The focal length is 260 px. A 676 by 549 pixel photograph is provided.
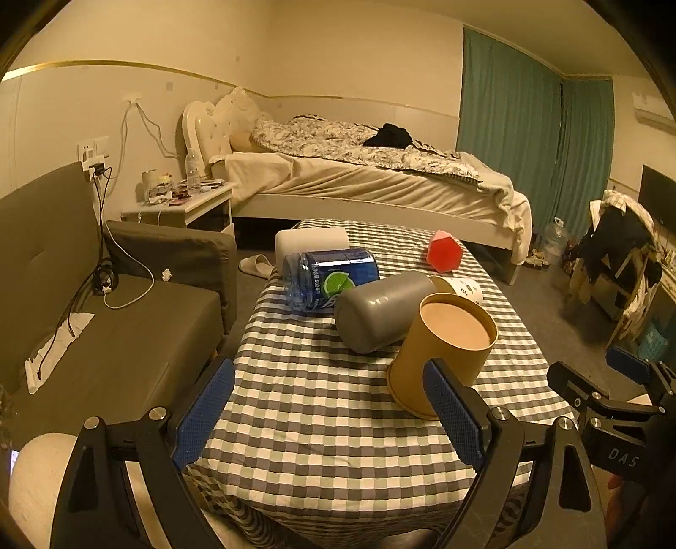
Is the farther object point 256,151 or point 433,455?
point 256,151

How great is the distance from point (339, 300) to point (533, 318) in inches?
59.98

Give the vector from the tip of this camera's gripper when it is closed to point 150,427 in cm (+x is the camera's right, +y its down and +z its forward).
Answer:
(-5.5, 0.8, -7.2)

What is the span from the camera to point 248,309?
1093 millimetres

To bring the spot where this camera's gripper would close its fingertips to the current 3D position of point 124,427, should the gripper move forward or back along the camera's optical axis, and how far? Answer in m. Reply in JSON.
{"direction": "back", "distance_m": 0.075}

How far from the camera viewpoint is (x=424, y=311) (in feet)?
0.69

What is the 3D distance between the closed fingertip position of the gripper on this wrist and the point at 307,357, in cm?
13.7

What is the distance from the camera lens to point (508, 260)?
57.86 inches

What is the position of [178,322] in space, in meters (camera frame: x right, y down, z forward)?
(-0.374, 0.081, 0.572)

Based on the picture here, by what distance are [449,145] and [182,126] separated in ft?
8.42

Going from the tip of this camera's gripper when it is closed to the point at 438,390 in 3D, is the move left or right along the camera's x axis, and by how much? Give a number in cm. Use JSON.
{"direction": "right", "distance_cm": 4.4}

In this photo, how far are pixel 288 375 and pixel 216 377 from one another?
0.515 feet

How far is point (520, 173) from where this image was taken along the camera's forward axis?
2309 mm

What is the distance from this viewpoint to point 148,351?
1.573ft

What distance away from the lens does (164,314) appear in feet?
1.91

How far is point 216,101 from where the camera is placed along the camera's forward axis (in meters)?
1.34

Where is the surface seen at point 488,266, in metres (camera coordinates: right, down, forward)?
(1.125, -0.161, 1.579)

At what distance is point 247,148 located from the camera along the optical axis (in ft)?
4.83

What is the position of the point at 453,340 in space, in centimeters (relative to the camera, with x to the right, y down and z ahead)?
(9.7, 3.9, 18.1)

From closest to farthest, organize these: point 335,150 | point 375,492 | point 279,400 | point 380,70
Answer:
point 375,492 < point 279,400 < point 335,150 < point 380,70

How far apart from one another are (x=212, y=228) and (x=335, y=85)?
2.13m

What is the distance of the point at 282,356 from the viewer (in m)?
0.26

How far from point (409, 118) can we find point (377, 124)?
36.1 cm

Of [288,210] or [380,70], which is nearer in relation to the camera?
[288,210]

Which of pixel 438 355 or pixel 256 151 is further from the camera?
pixel 256 151

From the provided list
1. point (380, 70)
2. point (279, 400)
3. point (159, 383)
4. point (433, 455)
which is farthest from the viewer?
point (380, 70)

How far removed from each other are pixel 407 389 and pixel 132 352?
1.922ft
